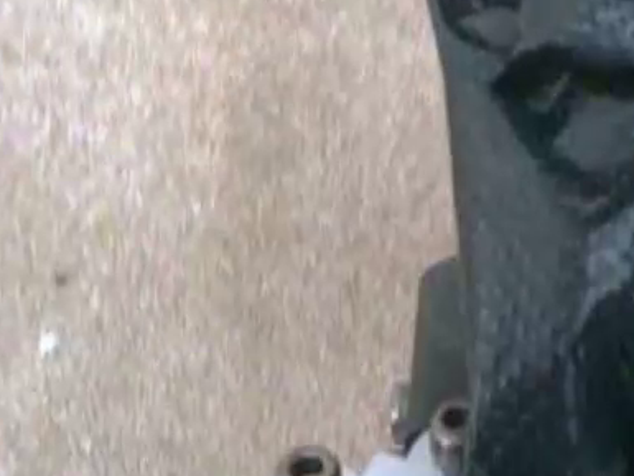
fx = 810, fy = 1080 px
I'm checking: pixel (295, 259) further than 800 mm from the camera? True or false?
false
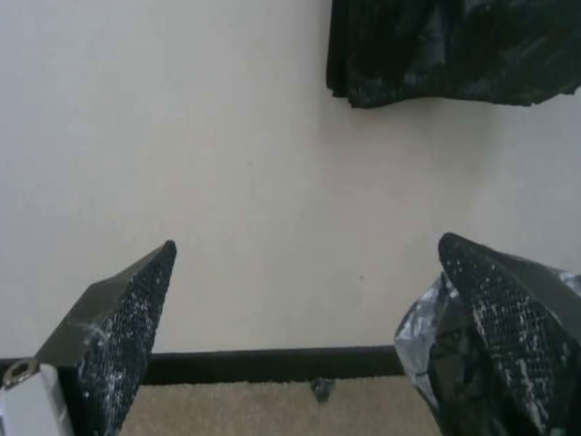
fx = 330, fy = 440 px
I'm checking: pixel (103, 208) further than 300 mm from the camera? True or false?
true
